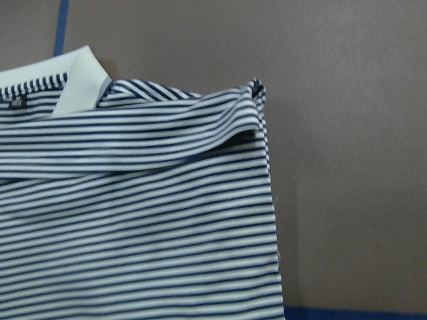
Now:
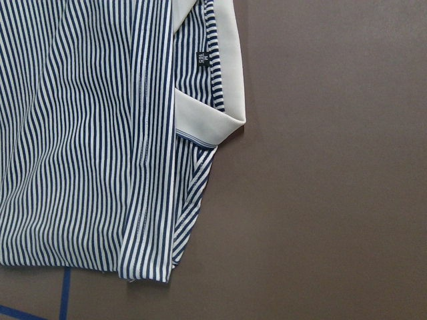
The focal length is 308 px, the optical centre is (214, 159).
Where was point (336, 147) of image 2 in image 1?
out of view
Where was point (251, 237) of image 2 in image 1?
out of view
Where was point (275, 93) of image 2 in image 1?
out of view
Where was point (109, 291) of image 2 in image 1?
out of view
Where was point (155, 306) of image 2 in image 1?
out of view
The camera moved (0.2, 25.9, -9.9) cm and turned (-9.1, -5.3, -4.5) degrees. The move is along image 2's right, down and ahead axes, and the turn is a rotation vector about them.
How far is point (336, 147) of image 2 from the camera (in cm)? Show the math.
Same point in image 1: out of view, so can't triangulate
Depth ~ 27.3 cm
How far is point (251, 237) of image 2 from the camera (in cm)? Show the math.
Same point in image 1: out of view, so can't triangulate
Depth ~ 28.9 cm
